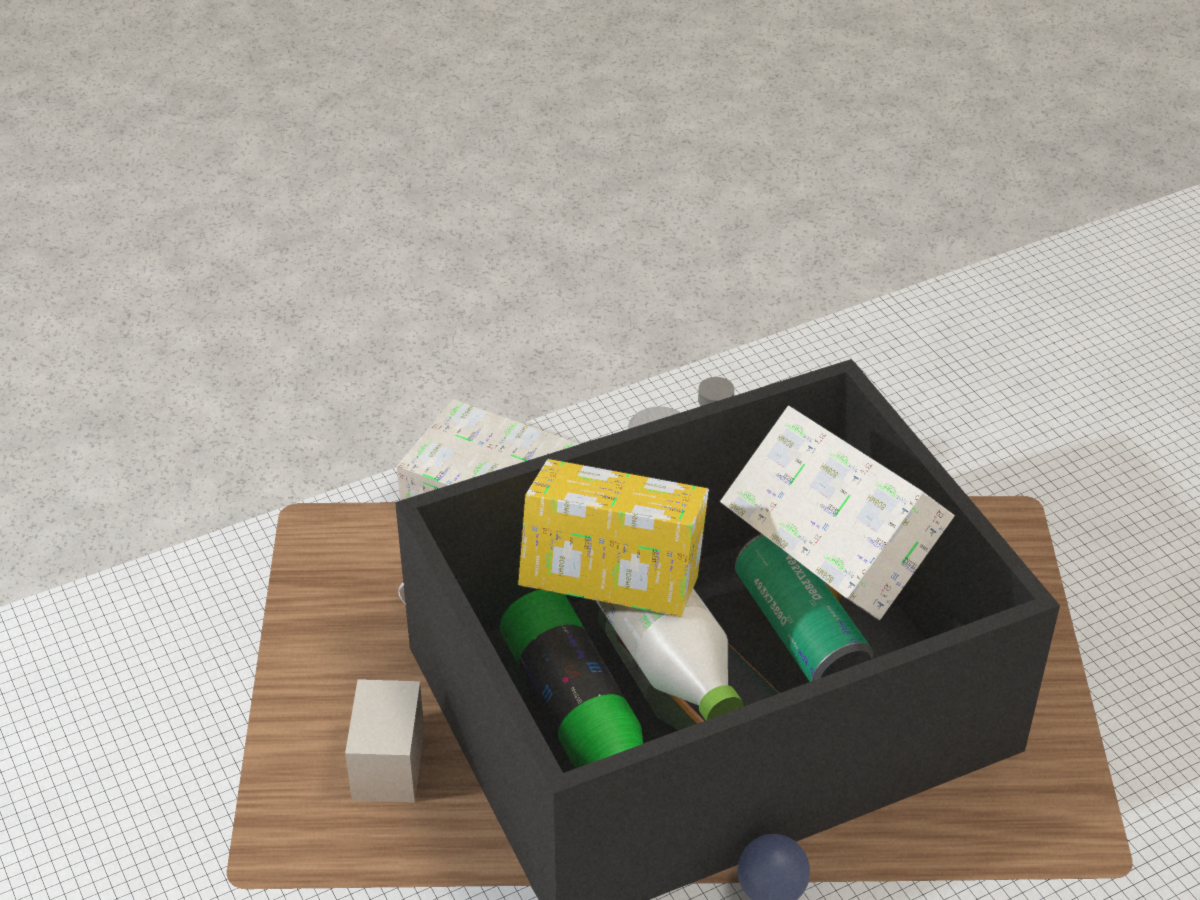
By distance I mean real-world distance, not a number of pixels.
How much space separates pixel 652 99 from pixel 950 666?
2.137m

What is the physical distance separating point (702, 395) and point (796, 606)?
21.5 cm

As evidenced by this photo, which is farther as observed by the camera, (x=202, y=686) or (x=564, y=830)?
(x=202, y=686)

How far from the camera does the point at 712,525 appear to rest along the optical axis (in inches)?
65.30

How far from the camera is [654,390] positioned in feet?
6.051

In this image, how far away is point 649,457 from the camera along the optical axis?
5.147 feet

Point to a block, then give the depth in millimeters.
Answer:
[385,741], 1470 millimeters

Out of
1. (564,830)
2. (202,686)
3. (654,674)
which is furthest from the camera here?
(202,686)

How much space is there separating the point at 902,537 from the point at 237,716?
0.550m

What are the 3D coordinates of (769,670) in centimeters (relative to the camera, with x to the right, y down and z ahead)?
(13.7, 17.9, 159.2)

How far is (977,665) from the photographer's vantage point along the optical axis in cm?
142.4

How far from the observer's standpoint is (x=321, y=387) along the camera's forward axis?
2.854m

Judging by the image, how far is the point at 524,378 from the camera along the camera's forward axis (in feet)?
9.411

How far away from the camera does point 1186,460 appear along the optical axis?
1.776 metres

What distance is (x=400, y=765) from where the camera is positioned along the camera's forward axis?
1469mm

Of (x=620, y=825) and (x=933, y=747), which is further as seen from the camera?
(x=933, y=747)

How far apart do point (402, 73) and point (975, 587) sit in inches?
86.31

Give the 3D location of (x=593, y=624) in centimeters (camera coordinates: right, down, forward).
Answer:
(-0.5, 14.5, 162.8)
